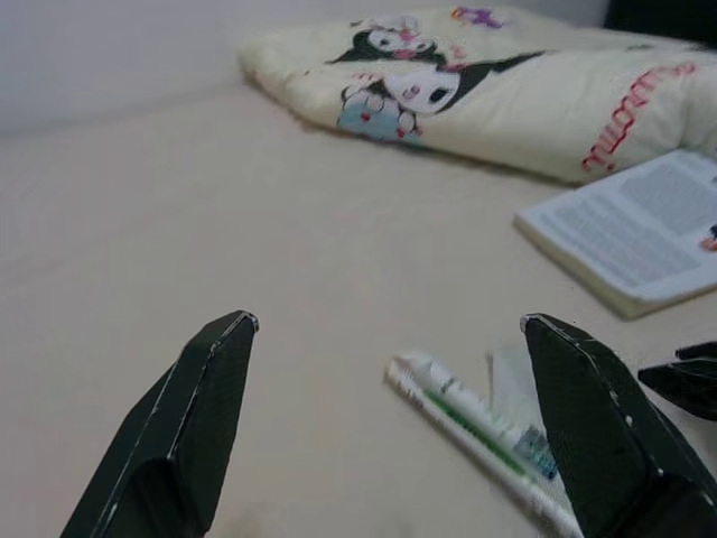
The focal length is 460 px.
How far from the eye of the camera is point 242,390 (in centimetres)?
10.1

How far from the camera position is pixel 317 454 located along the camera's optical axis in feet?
0.888

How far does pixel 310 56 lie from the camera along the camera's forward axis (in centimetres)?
79.9

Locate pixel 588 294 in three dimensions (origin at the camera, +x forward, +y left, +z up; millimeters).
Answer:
(374, -189, -23)

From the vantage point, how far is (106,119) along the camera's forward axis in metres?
0.774

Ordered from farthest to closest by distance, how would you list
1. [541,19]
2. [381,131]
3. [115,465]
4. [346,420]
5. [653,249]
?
[541,19] → [381,131] → [653,249] → [346,420] → [115,465]

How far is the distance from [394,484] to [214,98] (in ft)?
2.469

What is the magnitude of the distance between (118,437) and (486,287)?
344 mm

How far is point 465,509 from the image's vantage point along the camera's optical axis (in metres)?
0.244

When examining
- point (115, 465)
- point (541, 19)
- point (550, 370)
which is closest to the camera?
point (115, 465)

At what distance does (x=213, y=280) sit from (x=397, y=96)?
33.3 centimetres

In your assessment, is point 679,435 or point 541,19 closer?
point 679,435

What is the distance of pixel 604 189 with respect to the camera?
46.3 cm

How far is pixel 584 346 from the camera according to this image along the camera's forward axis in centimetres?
8.8

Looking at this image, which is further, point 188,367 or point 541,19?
point 541,19

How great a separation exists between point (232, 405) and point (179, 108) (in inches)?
31.77

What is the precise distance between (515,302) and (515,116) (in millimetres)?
257

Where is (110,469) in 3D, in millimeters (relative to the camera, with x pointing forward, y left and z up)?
(64, 35, -28)

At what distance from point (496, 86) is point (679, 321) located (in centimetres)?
32.8

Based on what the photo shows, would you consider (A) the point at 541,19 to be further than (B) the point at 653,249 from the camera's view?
Yes

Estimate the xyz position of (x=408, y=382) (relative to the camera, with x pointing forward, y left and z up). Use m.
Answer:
(0.301, -0.032, -0.076)

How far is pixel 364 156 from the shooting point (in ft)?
1.955

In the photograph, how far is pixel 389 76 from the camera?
1.917 ft
